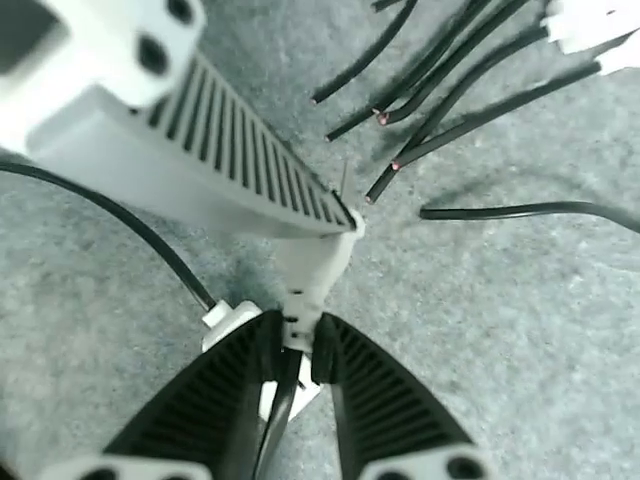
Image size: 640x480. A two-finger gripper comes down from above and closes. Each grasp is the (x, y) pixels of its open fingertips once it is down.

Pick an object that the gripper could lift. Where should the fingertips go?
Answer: [[498, 184], [503, 243]]

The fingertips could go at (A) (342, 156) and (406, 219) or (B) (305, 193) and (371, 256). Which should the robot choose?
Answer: A

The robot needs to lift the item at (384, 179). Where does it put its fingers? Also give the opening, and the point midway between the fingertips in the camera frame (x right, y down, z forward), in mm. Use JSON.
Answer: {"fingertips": [[358, 127], [445, 201]], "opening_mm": 53, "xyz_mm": [33, -35, 208]}

